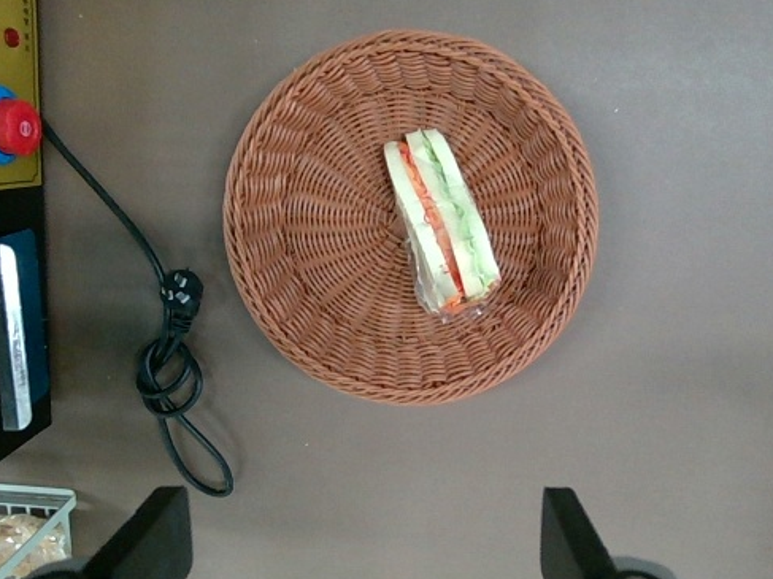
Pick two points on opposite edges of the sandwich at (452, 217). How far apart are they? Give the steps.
True size ≈ 5.1 cm
Opposite edges: (409, 231), (477, 209)
Apparent size = √((477 - 409)² + (231 - 209)²) = 71 px
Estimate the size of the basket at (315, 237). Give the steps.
True size ≈ 29.0 cm
Opposite edges: (411, 30), (411, 403)
Apparent size = 403 - 30 = 373 px
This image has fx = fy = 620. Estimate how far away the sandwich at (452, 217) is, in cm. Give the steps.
Depth = focal length × true size / apparent size = 620 × 5.1 / 71 = 44.5 cm
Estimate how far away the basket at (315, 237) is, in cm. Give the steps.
Depth = focal length × true size / apparent size = 620 × 29.0 / 373 = 48.2 cm
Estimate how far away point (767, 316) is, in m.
0.542
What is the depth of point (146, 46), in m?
0.507
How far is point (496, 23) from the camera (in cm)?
49.1
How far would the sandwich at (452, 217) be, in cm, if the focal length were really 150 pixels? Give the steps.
Depth = focal length × true size / apparent size = 150 × 5.1 / 71 = 10.8 cm
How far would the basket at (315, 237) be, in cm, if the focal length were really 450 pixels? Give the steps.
Depth = focal length × true size / apparent size = 450 × 29.0 / 373 = 35.0 cm
